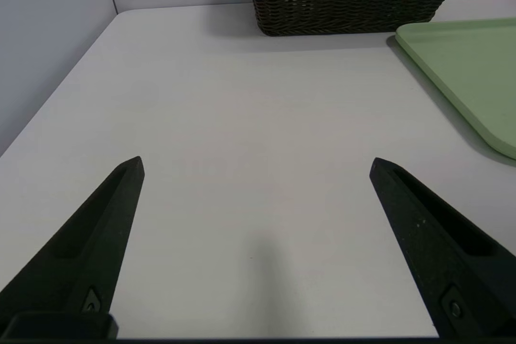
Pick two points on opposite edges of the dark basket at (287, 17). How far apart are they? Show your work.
Physical size ≈ 23.4 cm
Edge pixels: (256, 17), (431, 17)
Size in the image = 431 - 256 = 175 px
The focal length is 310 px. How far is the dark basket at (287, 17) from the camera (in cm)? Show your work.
Depth = focal length · physical size / size in the image = 310 · 23.4 / 175 = 41.5 cm
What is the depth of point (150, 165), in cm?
26.6
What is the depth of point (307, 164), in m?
0.253
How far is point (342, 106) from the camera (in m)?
0.308
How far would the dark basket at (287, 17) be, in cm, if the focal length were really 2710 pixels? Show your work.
Depth = focal length · physical size / size in the image = 2710 · 23.4 / 175 = 362.4 cm
